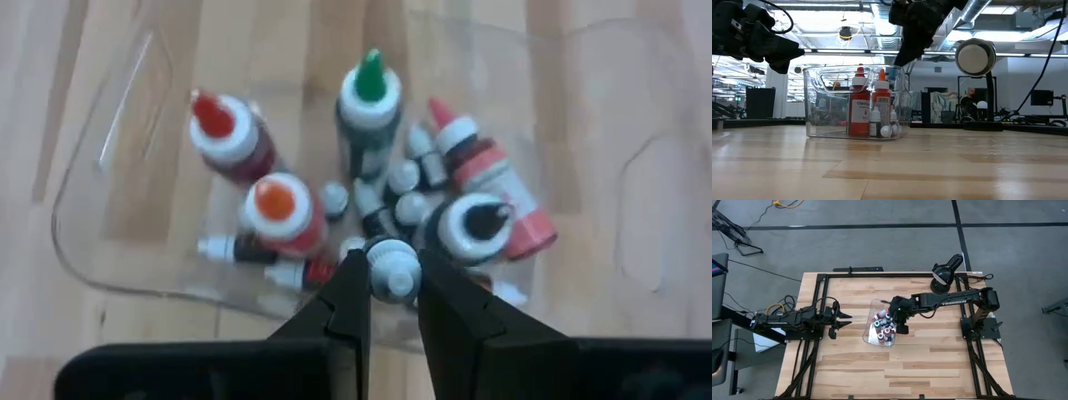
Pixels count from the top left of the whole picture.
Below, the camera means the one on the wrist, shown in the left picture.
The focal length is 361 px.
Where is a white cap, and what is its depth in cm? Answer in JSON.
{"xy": [391, 258], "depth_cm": 9.3}
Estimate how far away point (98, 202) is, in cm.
25.3
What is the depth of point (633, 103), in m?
0.28
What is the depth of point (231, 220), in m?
0.25
